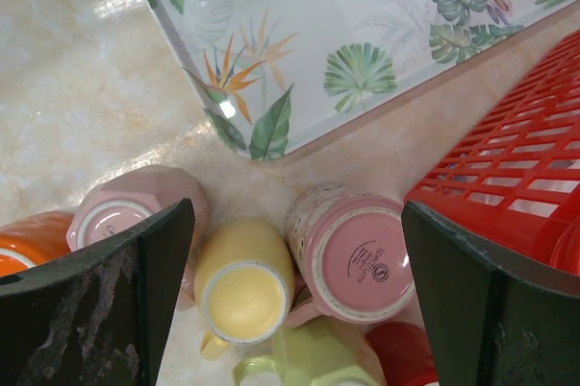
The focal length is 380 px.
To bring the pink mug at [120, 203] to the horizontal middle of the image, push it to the right.
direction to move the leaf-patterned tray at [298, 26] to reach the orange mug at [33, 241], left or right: left
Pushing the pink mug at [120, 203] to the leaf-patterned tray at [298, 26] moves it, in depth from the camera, farther
